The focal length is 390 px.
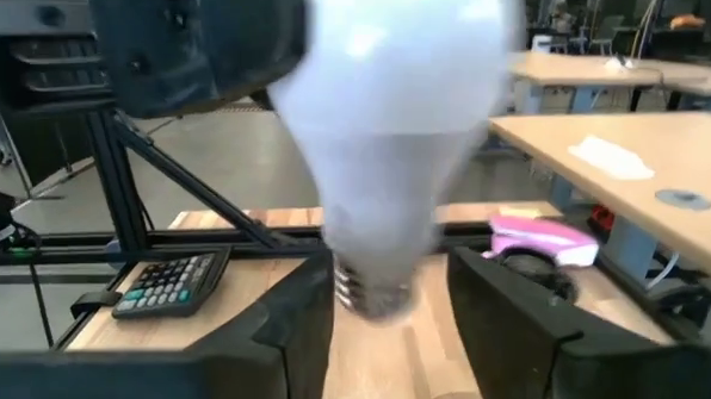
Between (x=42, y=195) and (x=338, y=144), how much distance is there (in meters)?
3.32

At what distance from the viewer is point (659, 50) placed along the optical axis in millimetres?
2983

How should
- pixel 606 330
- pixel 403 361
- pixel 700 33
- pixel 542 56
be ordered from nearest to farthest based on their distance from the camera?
pixel 606 330, pixel 403 361, pixel 542 56, pixel 700 33

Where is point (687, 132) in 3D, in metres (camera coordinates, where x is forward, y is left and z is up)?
(0.976, -0.850, 0.171)

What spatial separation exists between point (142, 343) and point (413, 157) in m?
0.49

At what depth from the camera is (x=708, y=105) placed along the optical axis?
1755mm

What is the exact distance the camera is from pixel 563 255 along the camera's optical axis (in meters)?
0.57

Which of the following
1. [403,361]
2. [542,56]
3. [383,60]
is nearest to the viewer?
[383,60]

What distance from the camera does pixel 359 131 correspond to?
8.9cm

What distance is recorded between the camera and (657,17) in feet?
9.88

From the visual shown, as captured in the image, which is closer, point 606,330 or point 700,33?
point 606,330

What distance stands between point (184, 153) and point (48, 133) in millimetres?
938

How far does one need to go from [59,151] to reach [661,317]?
362.6 centimetres

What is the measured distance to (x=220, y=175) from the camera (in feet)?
9.17

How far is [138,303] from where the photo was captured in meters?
0.50

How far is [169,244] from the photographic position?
0.63 meters

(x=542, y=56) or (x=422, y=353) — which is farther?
(x=542, y=56)

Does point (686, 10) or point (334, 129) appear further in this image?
point (686, 10)

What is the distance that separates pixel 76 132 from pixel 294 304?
3775 millimetres

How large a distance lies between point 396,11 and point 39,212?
3040mm

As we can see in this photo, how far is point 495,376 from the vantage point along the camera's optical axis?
7.8 centimetres

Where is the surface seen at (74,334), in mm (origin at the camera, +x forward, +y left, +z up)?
(472, 351, -169)

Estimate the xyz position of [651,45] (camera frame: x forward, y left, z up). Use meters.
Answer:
(2.992, -2.322, 1.205)
